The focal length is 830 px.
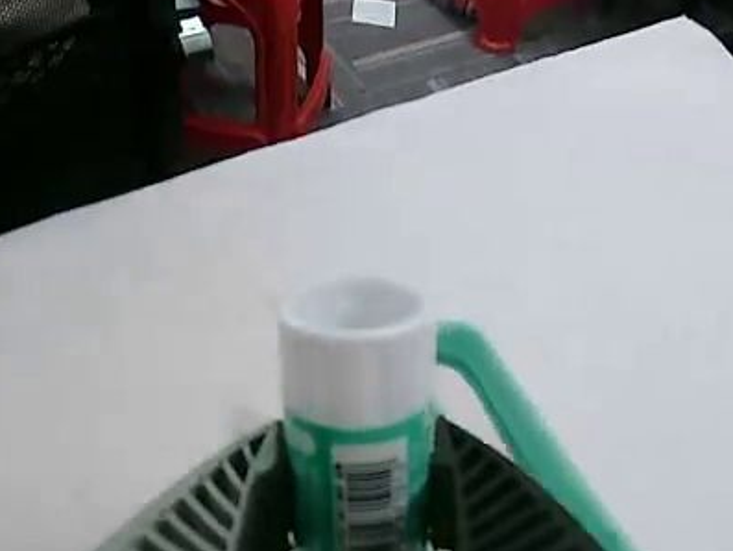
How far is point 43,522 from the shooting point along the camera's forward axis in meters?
0.402

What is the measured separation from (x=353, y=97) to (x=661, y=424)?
145.0 centimetres

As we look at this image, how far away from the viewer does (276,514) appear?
114 millimetres

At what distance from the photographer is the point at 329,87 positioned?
1.789m

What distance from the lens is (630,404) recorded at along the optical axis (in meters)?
0.477

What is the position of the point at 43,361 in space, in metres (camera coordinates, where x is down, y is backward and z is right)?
(0.047, -0.458, -0.177)

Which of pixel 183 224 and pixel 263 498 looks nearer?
pixel 263 498

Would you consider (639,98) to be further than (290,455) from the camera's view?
Yes

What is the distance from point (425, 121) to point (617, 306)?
0.655ft

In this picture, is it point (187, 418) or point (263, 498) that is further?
point (187, 418)

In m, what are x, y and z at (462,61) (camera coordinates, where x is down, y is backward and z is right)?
(-0.494, -1.943, 0.222)

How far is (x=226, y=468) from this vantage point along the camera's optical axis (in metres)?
0.112

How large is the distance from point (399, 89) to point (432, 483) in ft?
5.891

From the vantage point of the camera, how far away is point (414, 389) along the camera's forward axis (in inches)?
4.35

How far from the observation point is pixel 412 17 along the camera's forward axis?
6.685 ft

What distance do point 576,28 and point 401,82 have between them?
20.73 inches

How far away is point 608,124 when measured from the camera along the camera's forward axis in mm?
637

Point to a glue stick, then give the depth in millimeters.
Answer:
(357,492), 112 millimeters
